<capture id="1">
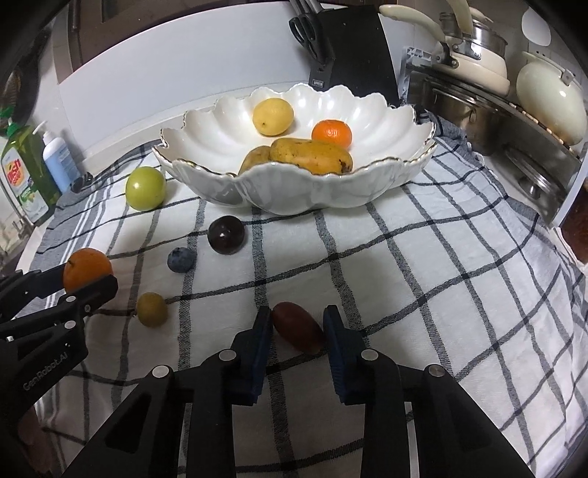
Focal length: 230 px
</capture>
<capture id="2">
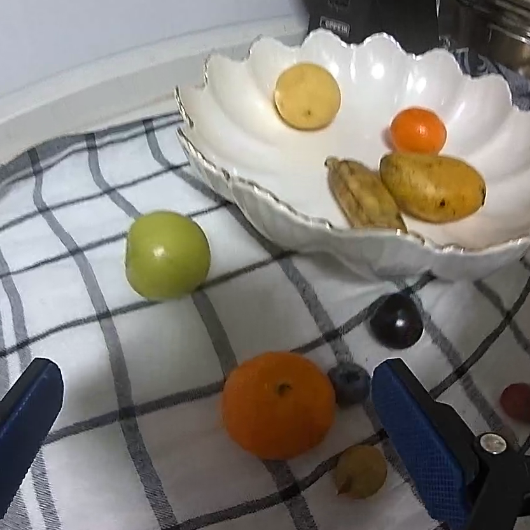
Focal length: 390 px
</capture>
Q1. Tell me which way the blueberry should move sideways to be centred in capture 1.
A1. right

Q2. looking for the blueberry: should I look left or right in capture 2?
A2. right

